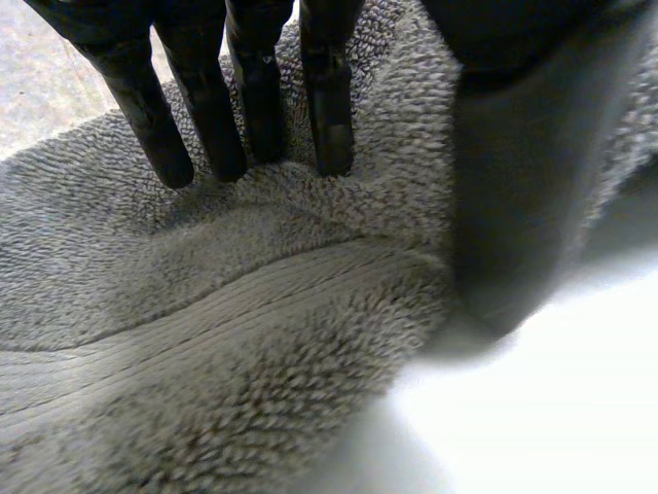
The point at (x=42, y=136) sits 19.4 inches from the camera.
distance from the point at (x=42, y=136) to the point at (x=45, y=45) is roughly 4.1 inches
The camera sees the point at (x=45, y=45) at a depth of 18.7 inches.
